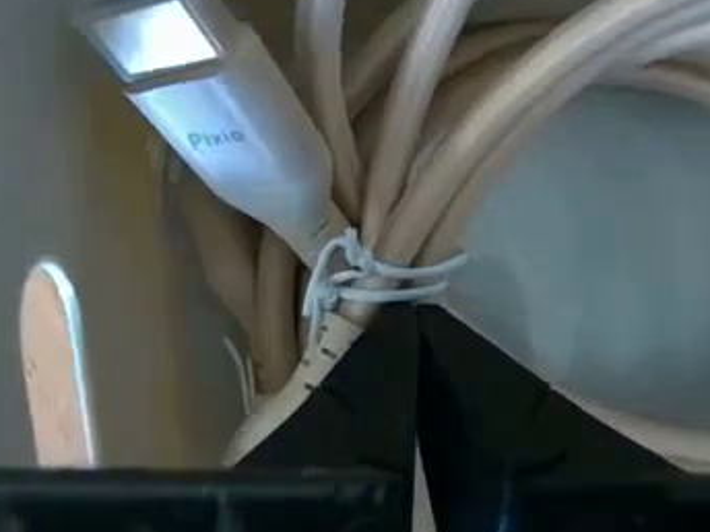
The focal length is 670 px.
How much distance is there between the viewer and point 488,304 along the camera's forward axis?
0.444ft

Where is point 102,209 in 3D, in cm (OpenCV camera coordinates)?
(-4.7, -1.1, 12.3)

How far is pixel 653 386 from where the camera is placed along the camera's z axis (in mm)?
143

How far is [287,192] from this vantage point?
0.329ft

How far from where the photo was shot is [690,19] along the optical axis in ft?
0.347

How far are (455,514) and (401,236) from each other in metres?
0.043

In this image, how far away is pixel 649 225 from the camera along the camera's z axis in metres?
0.138

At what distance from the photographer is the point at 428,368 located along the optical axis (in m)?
0.088

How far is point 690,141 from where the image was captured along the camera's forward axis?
0.135 metres

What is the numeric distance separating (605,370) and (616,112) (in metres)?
0.053

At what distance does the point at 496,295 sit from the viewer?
0.444ft

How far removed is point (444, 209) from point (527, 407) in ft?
0.143

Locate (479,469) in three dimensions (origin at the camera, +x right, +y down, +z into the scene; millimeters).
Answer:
(13, 21, 69)

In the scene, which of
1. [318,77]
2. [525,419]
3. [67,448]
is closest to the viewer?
[525,419]

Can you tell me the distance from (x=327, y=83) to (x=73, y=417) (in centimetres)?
8.0

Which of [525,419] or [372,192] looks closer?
[525,419]

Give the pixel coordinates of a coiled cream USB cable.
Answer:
[661,102]

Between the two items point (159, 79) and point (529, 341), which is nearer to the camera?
point (159, 79)
